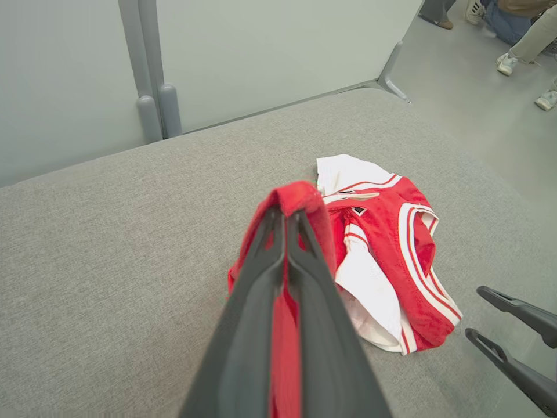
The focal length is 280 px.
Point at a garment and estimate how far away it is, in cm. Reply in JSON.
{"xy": [404, 312], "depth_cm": 28.0}
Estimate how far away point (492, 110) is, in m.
1.43
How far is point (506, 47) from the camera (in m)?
2.04
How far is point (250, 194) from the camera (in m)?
0.35
